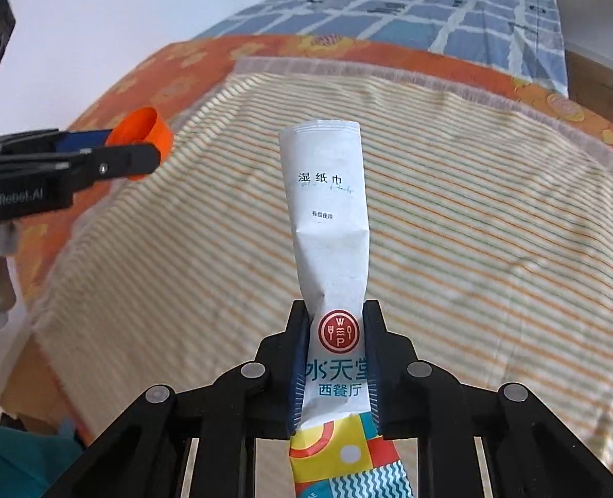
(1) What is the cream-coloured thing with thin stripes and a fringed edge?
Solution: A striped cloth
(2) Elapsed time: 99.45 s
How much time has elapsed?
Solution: 99.45 s
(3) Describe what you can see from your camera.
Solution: My black gripper is holding a long white packet with Chinese text and a colourful patterned end, above a striped cloth with a fringed edge. An orange patterned fabric and a blue patterned fabric lie behind it. At the left, part of another black gripper-like device is visible with something orange at its tip.
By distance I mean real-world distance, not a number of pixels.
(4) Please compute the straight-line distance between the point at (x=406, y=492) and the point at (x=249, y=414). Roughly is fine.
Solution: roughly 67 mm
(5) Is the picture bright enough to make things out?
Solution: Yes, the scene is well lit and easy to make out.
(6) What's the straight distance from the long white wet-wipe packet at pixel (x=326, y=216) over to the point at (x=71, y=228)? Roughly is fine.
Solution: roughly 403 mm
